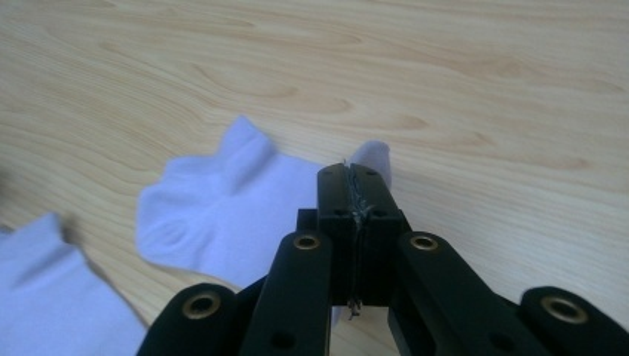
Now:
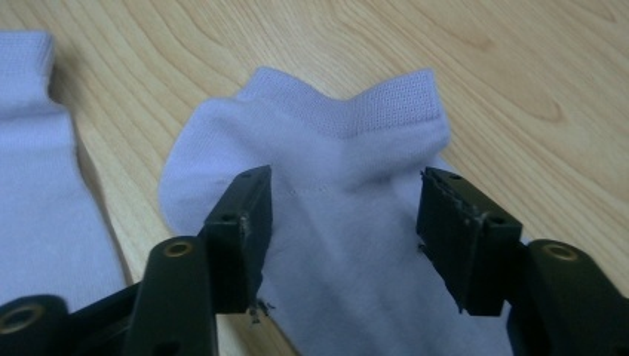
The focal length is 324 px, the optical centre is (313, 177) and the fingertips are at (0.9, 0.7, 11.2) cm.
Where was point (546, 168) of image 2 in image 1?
[349, 135]
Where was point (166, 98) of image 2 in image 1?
[127, 212]
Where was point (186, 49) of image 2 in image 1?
[130, 183]
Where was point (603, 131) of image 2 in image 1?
[376, 100]
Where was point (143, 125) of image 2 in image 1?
[119, 232]
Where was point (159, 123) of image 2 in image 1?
[127, 227]
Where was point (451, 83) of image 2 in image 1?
[280, 121]
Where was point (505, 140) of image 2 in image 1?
[320, 134]
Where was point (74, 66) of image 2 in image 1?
[73, 223]
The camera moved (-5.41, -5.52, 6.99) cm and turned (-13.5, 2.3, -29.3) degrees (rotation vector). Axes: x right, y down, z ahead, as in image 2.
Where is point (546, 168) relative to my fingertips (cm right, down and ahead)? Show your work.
Same point in image 1: (349, 135)
Lens distortion: small
With the camera's turn undone = (349, 135) rotated by (13.5, -2.3, 29.3) degrees = (374, 79)
Parallax in x = 374 − 546 = -172 px
Pixels from centre = 374 − 313 = 61 px
Depth = (focal length × move right − pixels from centre × move ahead) ÷ parallax = (324 × (-5.41) − 61 × 6.99) ÷ (-172) = (-1752.84 − 426.39) ÷ (-172) = -2179.23 ÷ (-172) = 12.7 cm
Right of the camera = (x − centre x) × depth ÷ focal length = (546 − 313) × 12.7 ÷ 324 = 9.1 cm
Down from the camera = (y − centre y) × depth ÷ focal length = (168 − 177) × 12.7 ÷ 324 = -0.4 cm
From the fingertips = (right, down, depth) − fingertips = (9.1, -0.4, 12.7) − (0.9, 0.7, 11.2) = (8.2, -1.1, 1.5) cm
Would closing now pinch that exact spot? no
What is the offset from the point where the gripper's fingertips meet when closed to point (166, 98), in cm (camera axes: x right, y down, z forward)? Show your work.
Same point in image 1: (127, 212)
Lens distortion: small
With the camera's turn undone = (127, 212) rotated by (13.5, -2.3, 29.3) degrees = (129, 33)
Parallax in y = 33 − 98 = -65 px
Pixels from centre = 33 − 177 = -144 px
Depth = (focal length × move down − pixels from centre × move ahead) ÷ parallax = (324 × (-5.52) − (-144) × 6.99) ÷ (-65) = (-1788.48 − (-1006.56)) ÷ (-65) = -781.92 ÷ (-65) = 12.0 cm
Right of the camera = (x − centre x) × depth ÷ focal length = (166 − 313) × 12.0 ÷ 324 = -5.4 cm
Down from the camera = (y − centre y) × depth ÷ focal length = (98 − 177) × 12.0 ÷ 324 = -2.9 cm
From the fingertips = (right, down, depth) − fingertips = (-5.4, -2.9, 12.0) − (0.9, 0.7, 11.2) = (-6.3, -3.6, 0.8) cm
Would closing now pinch that exact spot? no
